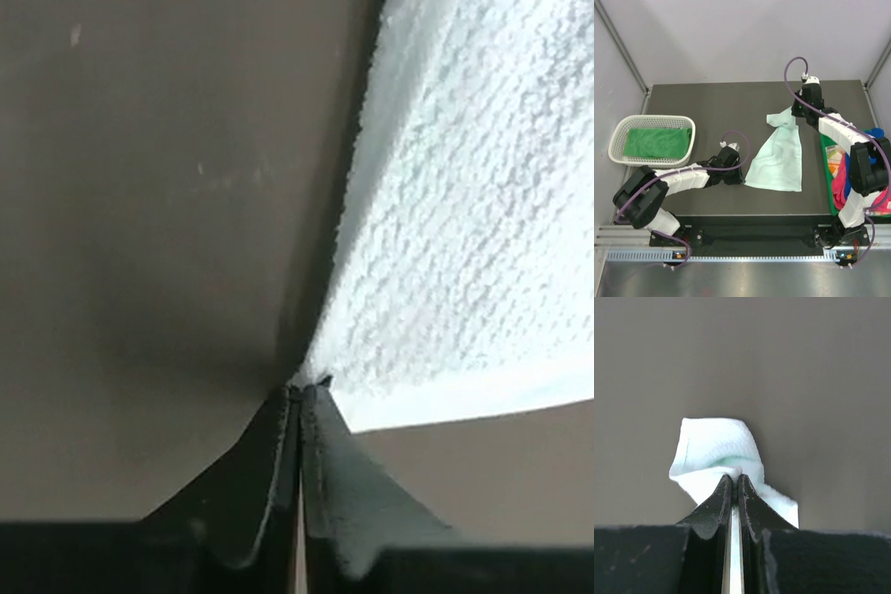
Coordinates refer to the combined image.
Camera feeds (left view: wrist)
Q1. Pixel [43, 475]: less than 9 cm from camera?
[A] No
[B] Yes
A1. A

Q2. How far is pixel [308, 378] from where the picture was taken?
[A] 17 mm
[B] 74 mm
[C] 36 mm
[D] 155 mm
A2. D

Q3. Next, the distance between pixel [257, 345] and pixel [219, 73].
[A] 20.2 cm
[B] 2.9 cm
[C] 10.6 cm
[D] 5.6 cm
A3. D

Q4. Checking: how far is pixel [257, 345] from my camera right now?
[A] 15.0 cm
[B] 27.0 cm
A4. A

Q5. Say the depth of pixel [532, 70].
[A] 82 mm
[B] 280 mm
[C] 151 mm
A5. C

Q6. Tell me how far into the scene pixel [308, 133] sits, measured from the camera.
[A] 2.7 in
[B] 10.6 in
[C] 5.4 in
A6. C

